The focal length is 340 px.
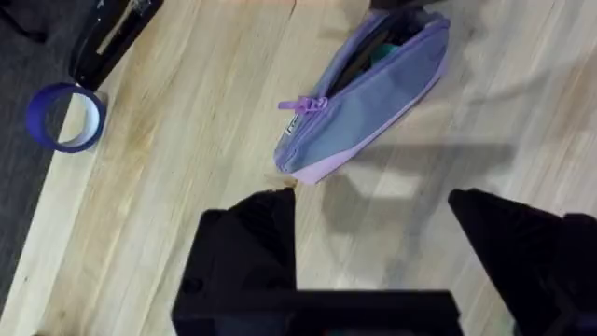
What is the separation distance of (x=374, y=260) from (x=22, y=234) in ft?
7.157

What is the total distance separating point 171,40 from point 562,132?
0.494m

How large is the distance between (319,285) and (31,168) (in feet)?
6.817

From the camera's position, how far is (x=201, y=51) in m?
0.473

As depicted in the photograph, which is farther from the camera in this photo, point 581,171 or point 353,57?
point 581,171

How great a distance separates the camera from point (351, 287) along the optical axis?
40.0 cm

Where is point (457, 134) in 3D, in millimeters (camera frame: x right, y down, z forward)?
(175, -40, 368)

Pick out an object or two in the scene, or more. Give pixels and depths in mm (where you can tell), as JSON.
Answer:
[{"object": "blue tape roll", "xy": [64, 116]}, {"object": "bag", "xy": [373, 89], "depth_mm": 312}, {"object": "black stapler", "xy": [113, 38], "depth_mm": 499}]

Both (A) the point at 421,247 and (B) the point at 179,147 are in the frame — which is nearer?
(A) the point at 421,247

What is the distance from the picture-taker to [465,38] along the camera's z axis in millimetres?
368

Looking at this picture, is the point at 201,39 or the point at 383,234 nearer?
the point at 383,234

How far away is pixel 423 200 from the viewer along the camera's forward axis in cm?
37.7

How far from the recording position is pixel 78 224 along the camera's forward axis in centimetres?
53.7

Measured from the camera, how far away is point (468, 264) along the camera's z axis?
362 mm

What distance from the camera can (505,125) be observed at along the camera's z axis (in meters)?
0.354

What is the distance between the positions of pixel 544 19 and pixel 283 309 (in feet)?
1.321

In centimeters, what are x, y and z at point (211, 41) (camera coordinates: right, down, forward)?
(-11.7, -17.9, 46.9)

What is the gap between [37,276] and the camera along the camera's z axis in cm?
56.2
